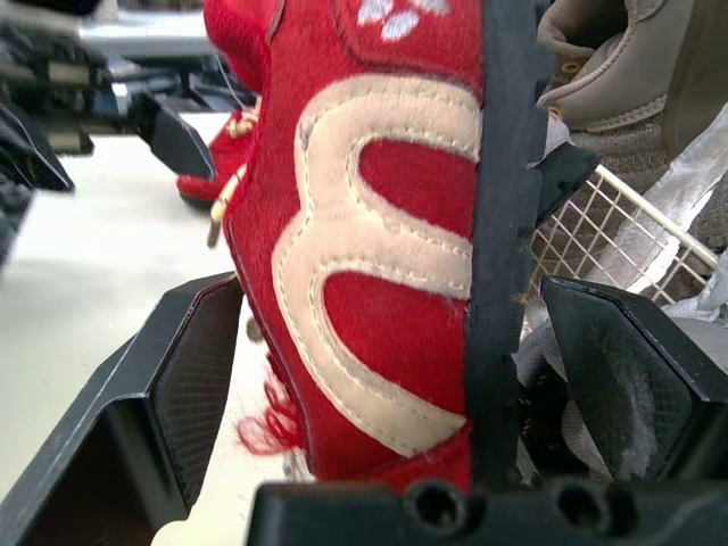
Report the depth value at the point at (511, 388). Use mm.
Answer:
78 millimetres
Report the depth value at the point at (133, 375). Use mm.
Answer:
61 millimetres
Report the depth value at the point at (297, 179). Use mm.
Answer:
82 millimetres
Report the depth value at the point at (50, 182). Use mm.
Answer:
179 millimetres
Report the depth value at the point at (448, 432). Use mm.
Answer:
79 millimetres
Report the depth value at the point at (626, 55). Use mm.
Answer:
167 millimetres
